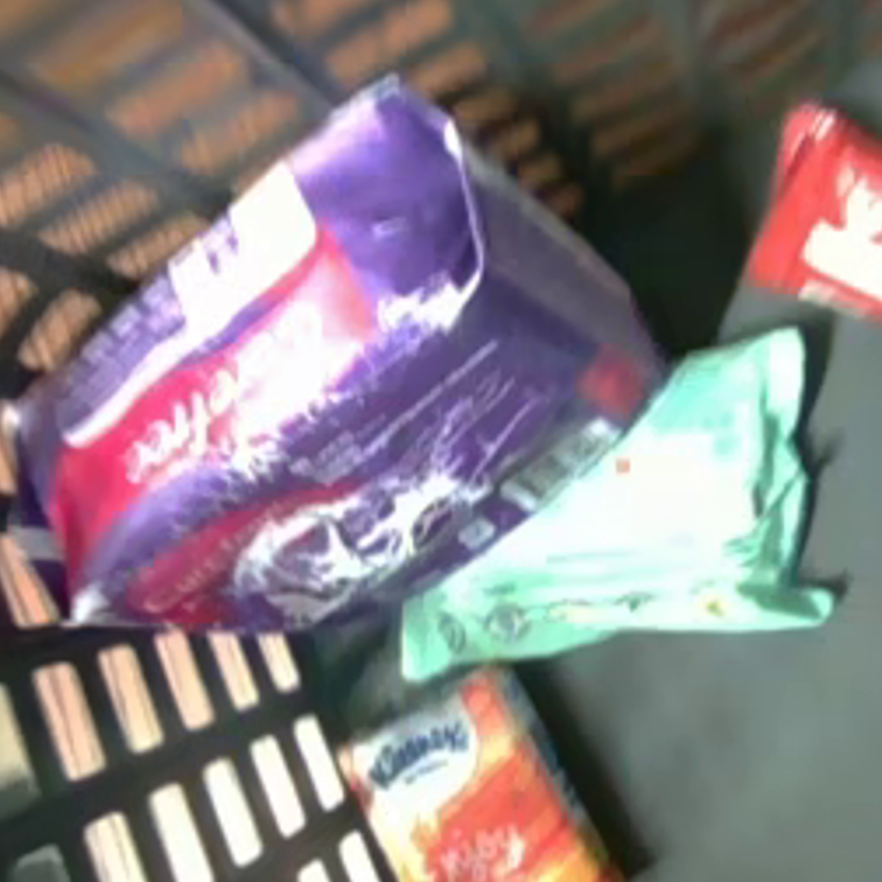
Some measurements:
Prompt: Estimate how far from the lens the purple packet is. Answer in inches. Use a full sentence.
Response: Seen from the camera, the purple packet lies at a depth of 8.6 inches.

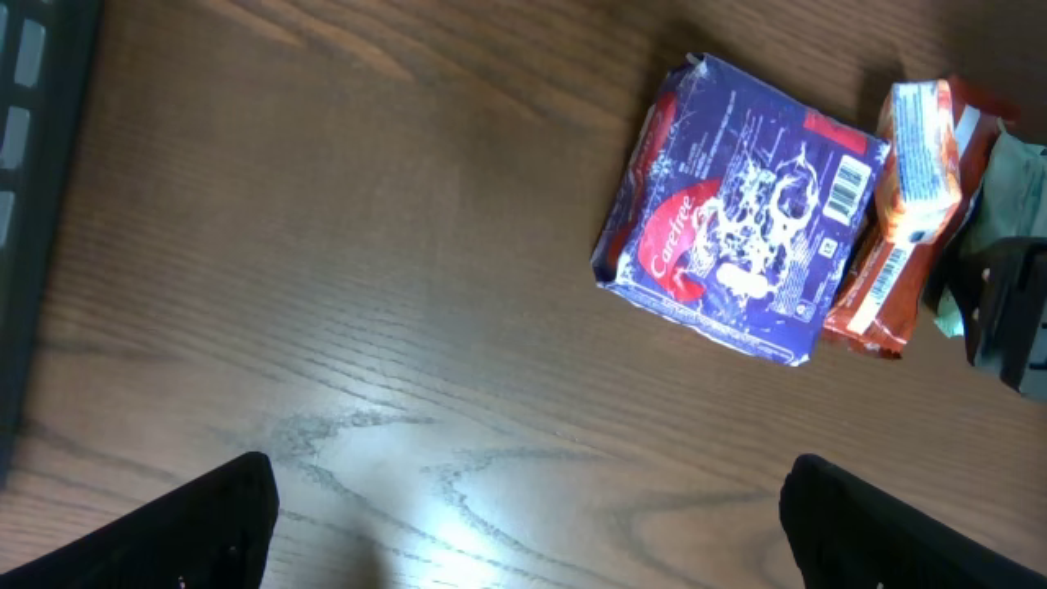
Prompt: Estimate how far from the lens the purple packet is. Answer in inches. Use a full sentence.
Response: Seen from the camera, the purple packet lies at a depth of 10.1 inches.

